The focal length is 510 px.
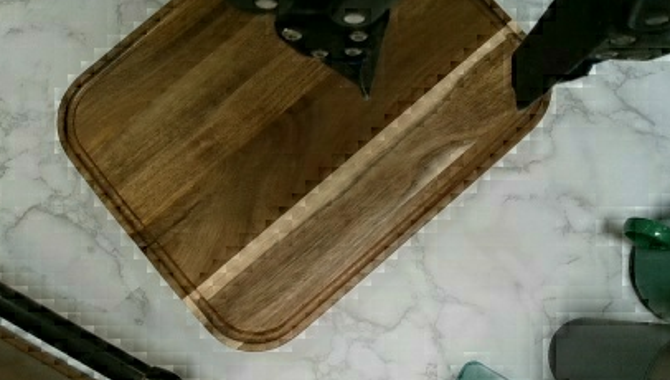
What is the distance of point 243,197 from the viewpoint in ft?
1.516

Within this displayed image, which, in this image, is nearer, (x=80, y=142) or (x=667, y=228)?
(x=667, y=228)

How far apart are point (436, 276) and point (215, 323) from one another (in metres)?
0.200

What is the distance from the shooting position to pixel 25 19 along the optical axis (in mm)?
502

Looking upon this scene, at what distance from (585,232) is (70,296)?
0.474m

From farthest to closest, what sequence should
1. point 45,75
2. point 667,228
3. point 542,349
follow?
point 45,75, point 542,349, point 667,228

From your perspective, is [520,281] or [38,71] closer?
[520,281]

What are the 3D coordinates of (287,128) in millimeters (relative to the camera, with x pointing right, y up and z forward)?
(-43, 57, 469)

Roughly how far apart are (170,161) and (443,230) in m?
0.257

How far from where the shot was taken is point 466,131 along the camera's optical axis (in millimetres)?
462

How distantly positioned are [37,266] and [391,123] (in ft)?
1.154

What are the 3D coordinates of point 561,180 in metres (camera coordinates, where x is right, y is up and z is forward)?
(0.211, 0.008, 0.471)

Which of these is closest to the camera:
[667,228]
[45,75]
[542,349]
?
[667,228]

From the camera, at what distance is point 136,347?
1.515 ft

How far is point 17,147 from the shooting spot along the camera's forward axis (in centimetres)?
49.0

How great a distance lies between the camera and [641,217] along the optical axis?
18.35 inches

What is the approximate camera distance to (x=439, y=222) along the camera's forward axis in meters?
0.467

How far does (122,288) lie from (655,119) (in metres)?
0.521

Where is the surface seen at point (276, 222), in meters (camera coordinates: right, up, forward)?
(-0.053, -0.029, 0.458)

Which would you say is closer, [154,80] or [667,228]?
[667,228]

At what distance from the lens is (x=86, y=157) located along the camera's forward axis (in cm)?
47.3

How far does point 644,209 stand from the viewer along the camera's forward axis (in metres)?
0.467

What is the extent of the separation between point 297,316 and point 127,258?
6.54 inches
